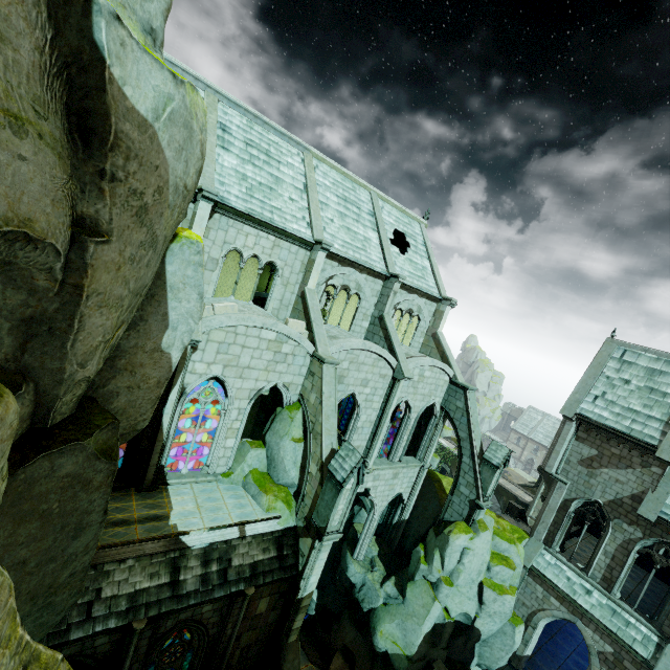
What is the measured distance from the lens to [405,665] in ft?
60.2

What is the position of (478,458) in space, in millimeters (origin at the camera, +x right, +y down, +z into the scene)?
(8909, 7613, 20734)

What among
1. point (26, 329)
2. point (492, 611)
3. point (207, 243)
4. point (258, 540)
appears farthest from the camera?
point (492, 611)

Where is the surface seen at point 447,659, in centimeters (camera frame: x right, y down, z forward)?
(659, 1898, 1962)

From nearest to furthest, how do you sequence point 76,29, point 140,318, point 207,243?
point 76,29 → point 140,318 → point 207,243

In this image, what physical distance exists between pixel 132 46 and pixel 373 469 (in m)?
20.2

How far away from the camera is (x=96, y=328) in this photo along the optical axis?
561 centimetres

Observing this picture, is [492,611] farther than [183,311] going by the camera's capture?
Yes

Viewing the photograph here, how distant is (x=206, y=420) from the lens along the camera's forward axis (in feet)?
91.0

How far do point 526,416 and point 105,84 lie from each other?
90.6 m

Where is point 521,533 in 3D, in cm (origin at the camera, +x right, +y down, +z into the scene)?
(1236, 1312, 2216)

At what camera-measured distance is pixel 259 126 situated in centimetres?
1878

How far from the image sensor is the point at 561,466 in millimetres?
21578

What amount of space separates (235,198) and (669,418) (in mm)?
25785

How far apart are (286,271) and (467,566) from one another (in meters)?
19.6

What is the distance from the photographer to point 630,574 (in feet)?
76.8

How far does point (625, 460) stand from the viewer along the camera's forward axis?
19391 mm

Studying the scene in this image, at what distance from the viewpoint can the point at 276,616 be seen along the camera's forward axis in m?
13.9

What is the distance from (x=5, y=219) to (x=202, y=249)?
14.4ft

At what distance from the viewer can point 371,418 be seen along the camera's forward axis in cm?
1959

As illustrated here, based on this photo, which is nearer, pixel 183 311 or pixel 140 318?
pixel 140 318

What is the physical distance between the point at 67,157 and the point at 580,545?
34955mm
